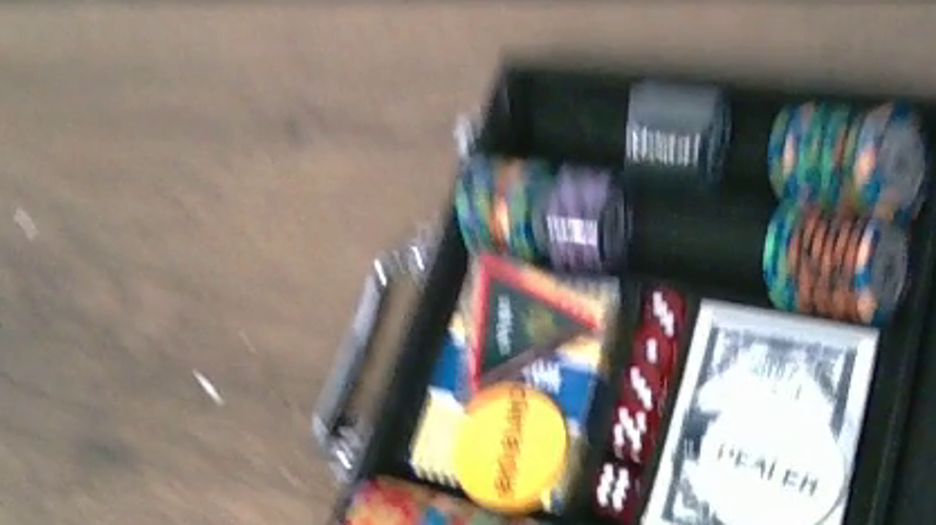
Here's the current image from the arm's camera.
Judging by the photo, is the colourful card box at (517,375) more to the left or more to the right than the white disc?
left
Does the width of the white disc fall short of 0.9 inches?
no
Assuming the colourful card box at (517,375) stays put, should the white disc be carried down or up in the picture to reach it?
up
